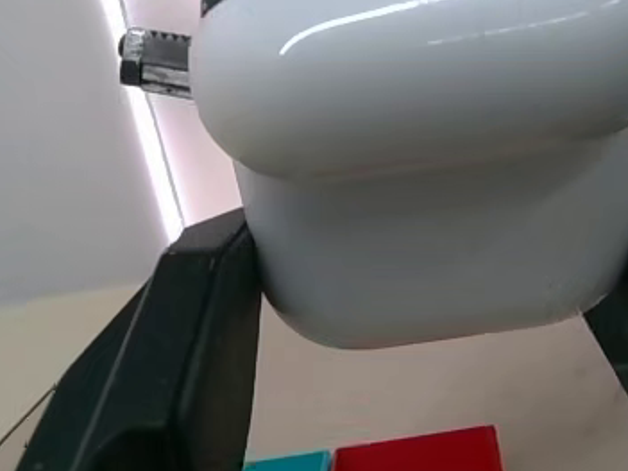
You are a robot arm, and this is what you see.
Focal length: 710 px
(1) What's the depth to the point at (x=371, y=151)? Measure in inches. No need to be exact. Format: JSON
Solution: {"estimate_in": 3}
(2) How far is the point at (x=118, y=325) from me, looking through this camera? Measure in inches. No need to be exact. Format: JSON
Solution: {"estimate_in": 3}
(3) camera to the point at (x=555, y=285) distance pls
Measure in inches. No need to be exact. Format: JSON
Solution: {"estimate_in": 3}
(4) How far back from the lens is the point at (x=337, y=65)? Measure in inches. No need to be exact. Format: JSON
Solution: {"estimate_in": 3}
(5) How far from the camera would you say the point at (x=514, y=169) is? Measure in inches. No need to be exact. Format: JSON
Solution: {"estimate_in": 3}
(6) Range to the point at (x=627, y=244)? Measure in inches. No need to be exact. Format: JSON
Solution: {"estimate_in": 3}
